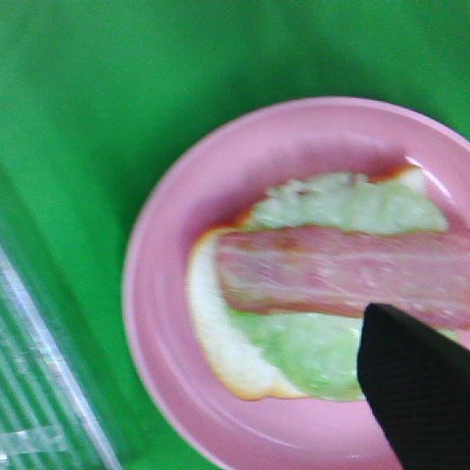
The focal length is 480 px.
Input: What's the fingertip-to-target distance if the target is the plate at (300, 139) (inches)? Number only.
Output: 6.2
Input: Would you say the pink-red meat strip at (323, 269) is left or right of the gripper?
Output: right
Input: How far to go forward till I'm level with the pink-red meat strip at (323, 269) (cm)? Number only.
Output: 11.1
